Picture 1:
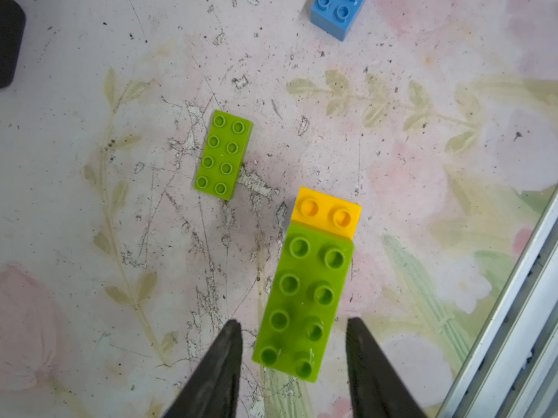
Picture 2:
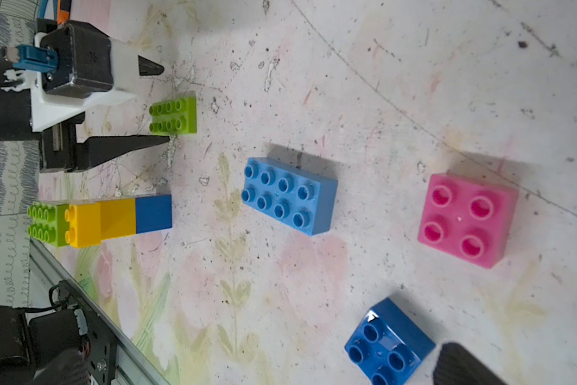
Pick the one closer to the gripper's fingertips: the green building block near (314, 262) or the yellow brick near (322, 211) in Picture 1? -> green building block
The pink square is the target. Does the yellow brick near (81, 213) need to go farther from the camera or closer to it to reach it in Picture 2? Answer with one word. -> closer
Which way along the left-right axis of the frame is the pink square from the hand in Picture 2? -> right
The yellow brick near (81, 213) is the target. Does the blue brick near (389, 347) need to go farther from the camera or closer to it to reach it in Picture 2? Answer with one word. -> farther
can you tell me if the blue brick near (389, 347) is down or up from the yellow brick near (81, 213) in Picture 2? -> down
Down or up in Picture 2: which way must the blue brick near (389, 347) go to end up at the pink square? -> up
